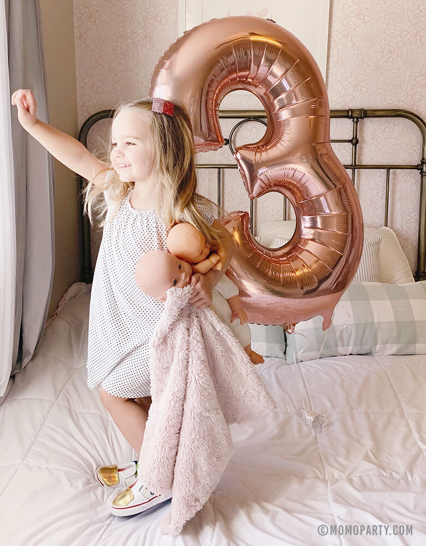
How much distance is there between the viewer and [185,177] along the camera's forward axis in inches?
44.0

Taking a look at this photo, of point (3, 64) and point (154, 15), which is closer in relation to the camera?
point (3, 64)

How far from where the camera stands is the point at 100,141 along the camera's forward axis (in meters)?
2.43

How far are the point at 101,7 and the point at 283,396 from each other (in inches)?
70.9

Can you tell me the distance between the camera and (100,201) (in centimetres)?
271

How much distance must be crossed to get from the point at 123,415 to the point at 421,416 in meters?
0.87

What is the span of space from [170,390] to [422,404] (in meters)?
0.92

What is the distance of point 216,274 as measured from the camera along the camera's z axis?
1099 millimetres

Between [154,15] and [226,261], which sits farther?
[154,15]

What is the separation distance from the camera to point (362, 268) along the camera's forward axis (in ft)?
7.03

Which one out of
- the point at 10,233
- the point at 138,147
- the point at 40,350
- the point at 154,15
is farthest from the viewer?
the point at 154,15

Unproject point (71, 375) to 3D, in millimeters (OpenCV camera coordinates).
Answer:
(-460, 335, 1757)

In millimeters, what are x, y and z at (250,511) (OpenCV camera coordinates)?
(79, 507, 1146)

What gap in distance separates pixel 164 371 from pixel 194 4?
178 cm

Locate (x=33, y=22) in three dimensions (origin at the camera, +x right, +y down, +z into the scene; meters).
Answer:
(-0.59, -0.82, 1.76)

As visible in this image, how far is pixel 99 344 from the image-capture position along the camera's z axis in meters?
1.23

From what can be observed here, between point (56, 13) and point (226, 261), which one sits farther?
point (56, 13)

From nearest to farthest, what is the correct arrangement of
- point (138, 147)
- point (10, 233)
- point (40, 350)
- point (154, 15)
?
point (138, 147), point (10, 233), point (40, 350), point (154, 15)

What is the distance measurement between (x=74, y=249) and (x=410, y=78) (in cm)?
165

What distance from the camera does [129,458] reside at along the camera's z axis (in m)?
1.40

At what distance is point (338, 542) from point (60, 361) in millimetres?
1110

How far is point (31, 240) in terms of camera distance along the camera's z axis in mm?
1823

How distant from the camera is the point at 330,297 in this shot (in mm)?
1266
